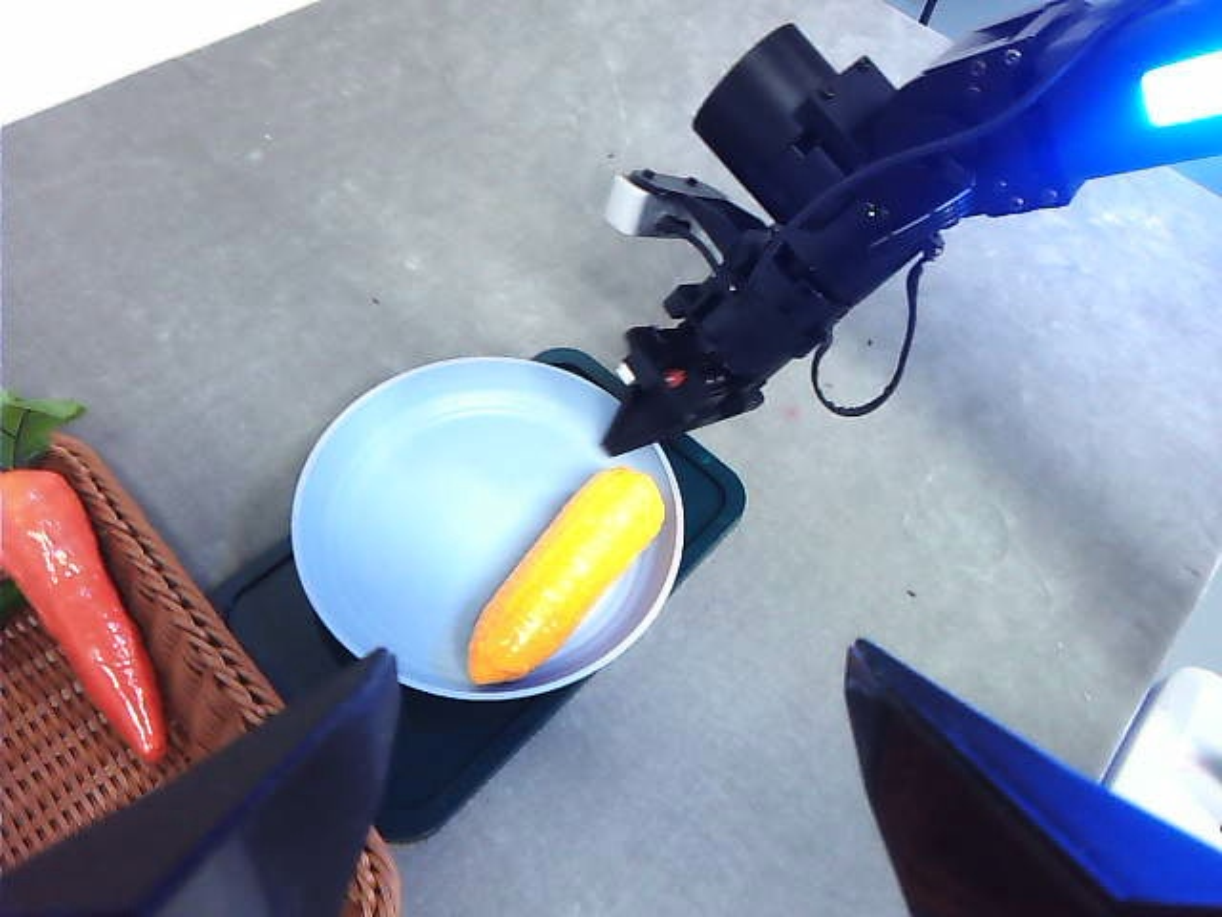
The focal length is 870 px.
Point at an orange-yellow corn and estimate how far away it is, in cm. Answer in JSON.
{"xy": [566, 574], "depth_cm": 44.3}
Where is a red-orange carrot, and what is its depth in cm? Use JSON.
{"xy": [77, 593], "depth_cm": 38.0}
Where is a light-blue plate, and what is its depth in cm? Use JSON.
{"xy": [409, 497], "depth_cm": 49.1}
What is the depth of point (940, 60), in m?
0.347
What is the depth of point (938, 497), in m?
0.541
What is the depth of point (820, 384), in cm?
58.1
